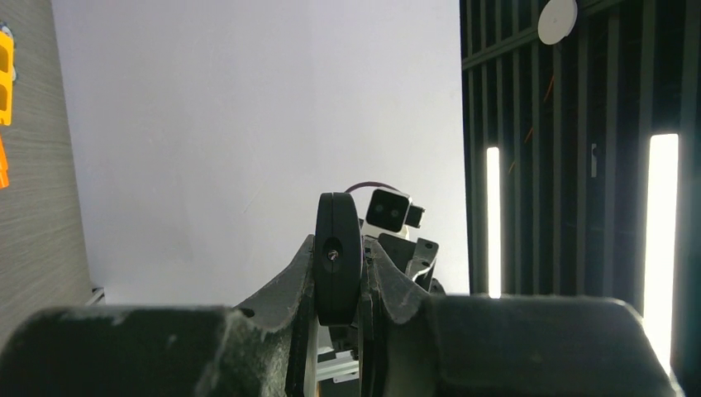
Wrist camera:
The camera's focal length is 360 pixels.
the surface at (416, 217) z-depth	0.40 metres
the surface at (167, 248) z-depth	0.78 metres
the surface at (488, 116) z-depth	2.57 metres
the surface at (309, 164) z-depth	0.87 metres
